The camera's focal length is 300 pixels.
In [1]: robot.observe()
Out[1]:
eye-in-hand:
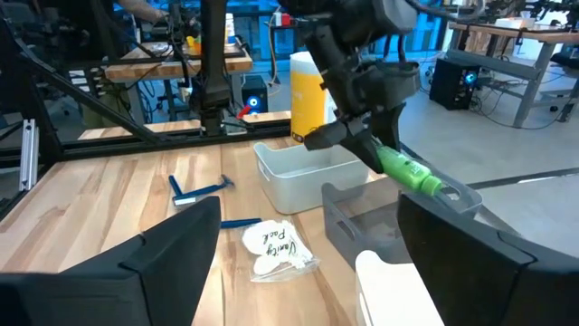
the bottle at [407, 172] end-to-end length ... 86 millimeters
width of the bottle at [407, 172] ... 34 millimeters
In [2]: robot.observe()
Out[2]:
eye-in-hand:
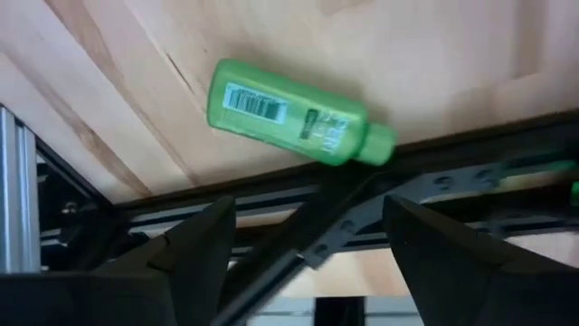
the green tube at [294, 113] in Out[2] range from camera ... 149 millimeters
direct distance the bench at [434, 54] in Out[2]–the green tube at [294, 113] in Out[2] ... 73 millimeters
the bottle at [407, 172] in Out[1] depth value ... 368 millimeters
